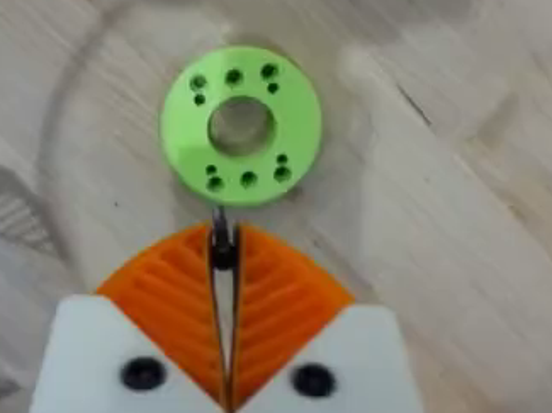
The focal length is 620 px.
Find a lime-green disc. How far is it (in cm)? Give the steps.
Position in the image: (242, 72)
Edge pixels: (160, 125), (320, 125)
Span in pixels = 320 - 160 = 160 px
Actual span ~ 8.8 cm
Depth = focal length * actual span / span in pixels = 620 * 8.8 / 160 = 34.1 cm
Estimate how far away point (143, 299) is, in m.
0.170
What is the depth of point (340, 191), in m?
0.374
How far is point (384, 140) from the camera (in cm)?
36.5
